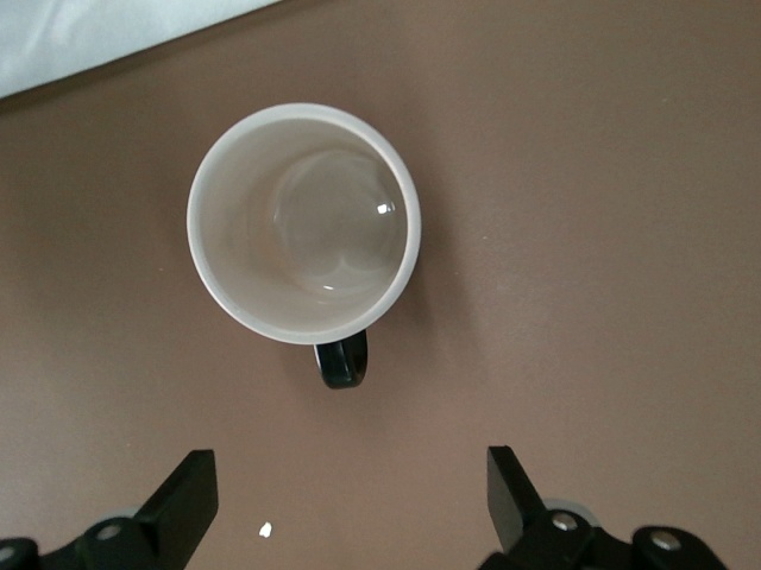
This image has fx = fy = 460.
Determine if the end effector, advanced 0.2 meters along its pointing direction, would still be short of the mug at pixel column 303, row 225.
No
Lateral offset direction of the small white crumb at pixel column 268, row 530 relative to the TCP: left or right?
It's left for the small white crumb at pixel column 268, row 530.
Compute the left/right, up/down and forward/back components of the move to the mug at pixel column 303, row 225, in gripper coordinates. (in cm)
The TCP reaches the mug at pixel column 303, row 225 after a tool-frame translation of 3.5 centimeters left, 8.3 centimeters up and 11.6 centimeters forward.
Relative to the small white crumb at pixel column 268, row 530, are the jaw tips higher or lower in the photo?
In the photo, the jaw tips appear higher than the small white crumb at pixel column 268, row 530.
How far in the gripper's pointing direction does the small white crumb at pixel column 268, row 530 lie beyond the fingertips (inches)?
The small white crumb at pixel column 268, row 530 is 4.9 inches ahead.
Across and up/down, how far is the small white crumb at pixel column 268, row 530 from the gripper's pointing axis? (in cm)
To center the small white crumb at pixel column 268, row 530 on the tool axis, the gripper moves 6.3 centimeters left and 11.5 centimeters down.
